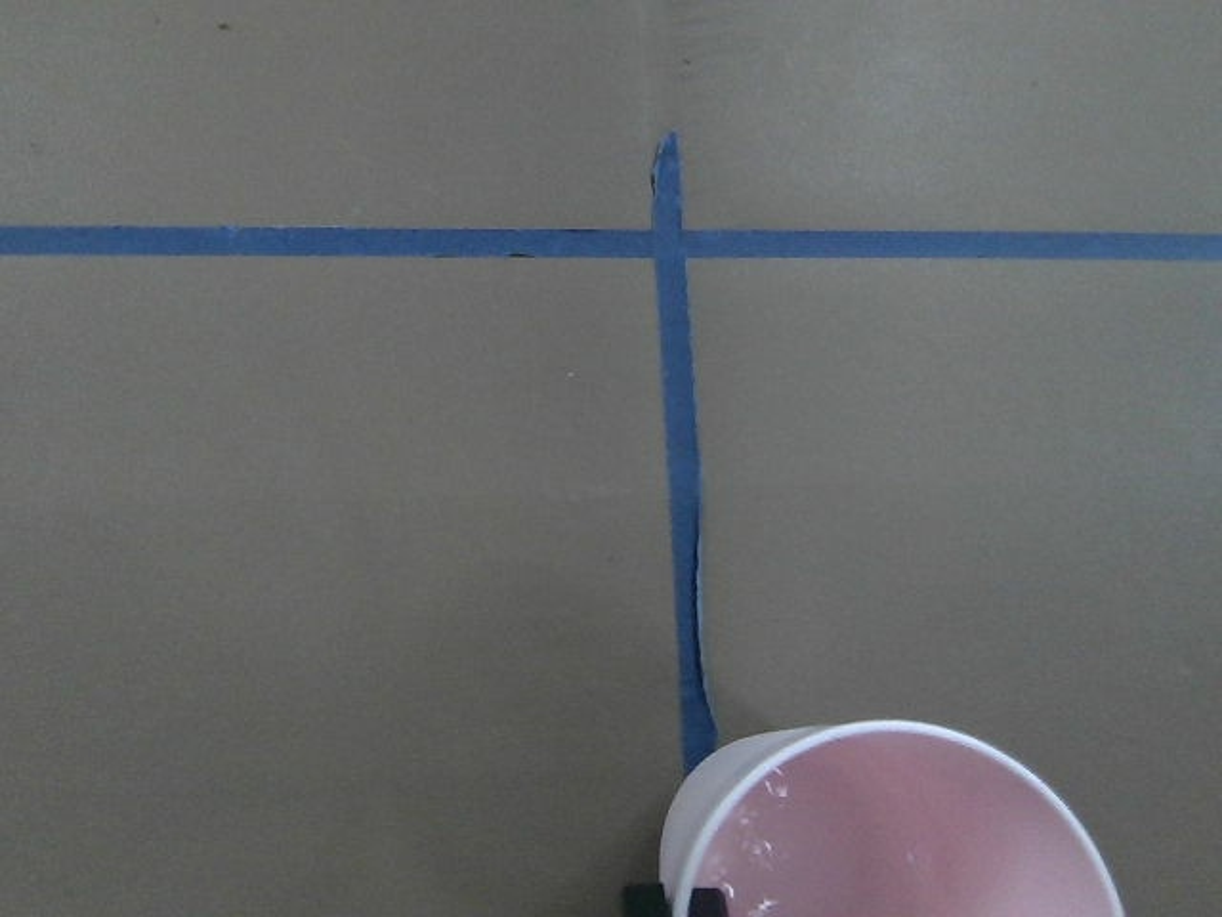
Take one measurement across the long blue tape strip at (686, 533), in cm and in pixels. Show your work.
Actual size ~ 20.5 cm
Edges: (664, 138), (700, 758)
Apparent size = sqrt((700 - 664)**2 + (758 - 138)**2) = 621 px
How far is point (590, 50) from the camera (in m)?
0.32
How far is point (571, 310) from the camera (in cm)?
29.1
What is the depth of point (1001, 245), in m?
0.31
